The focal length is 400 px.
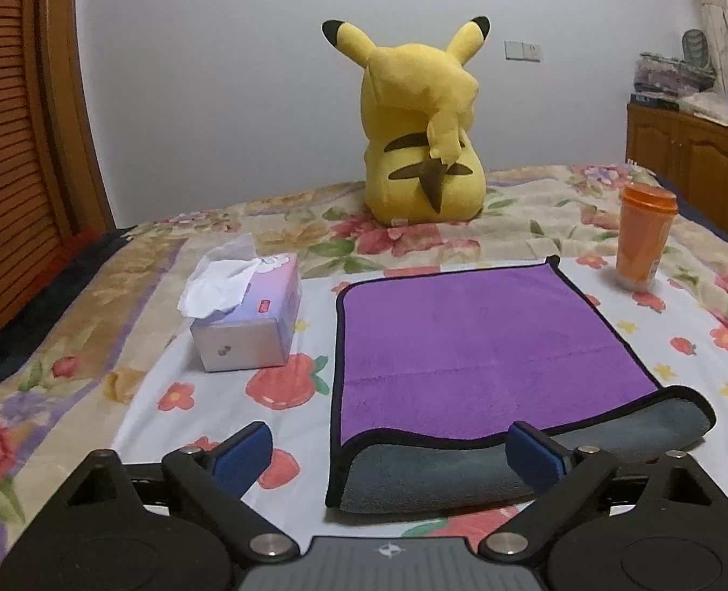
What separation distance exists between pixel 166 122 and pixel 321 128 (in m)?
0.709

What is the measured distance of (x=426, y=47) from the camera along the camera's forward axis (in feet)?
2.209

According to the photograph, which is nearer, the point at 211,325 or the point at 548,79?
the point at 211,325

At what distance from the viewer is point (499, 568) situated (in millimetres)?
48

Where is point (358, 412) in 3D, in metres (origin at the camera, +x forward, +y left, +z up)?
(0.317, 0.005, -0.095)

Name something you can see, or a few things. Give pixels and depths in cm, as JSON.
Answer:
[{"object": "flowered bedspread", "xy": [711, 371], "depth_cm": 29.4}, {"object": "plush", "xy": [423, 124], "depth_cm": 67.3}, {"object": "tissue box", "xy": [251, 312], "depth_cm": 37.3}, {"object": "orange cup", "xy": [643, 236], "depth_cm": 40.8}]

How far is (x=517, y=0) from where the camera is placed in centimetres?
133.1

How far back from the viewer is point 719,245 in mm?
593

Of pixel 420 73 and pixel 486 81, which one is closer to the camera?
pixel 420 73

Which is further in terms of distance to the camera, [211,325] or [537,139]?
[537,139]

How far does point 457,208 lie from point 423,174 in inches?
3.85

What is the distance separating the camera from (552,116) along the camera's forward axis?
5.285 feet

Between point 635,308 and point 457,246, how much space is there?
1.009 feet

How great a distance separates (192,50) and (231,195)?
0.714m

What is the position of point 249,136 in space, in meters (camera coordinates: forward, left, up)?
(1.595, 0.503, 0.698)

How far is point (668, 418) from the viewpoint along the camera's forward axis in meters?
0.235

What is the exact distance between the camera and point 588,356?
1.126 feet

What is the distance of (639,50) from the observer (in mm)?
1382
